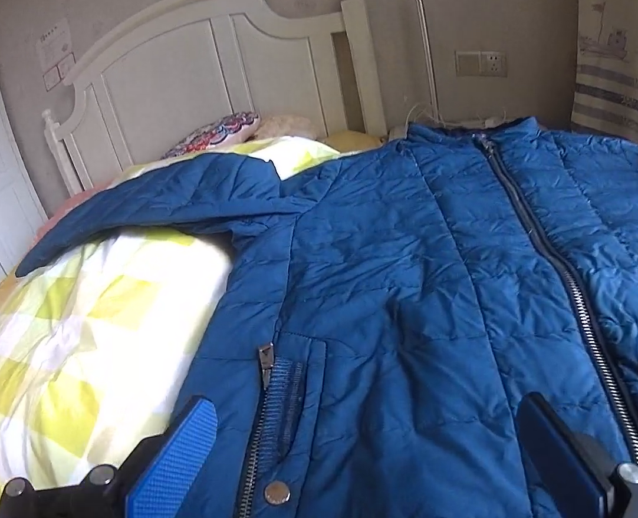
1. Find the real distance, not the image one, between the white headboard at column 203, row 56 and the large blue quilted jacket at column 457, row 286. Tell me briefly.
~125.3 centimetres
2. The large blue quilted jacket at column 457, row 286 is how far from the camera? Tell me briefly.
21.6 centimetres.
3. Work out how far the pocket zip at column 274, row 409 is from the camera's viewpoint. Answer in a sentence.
I'd estimate 18.5 centimetres.
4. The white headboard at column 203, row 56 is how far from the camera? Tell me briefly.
About 109.3 centimetres.
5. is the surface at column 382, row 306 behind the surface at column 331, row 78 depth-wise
No
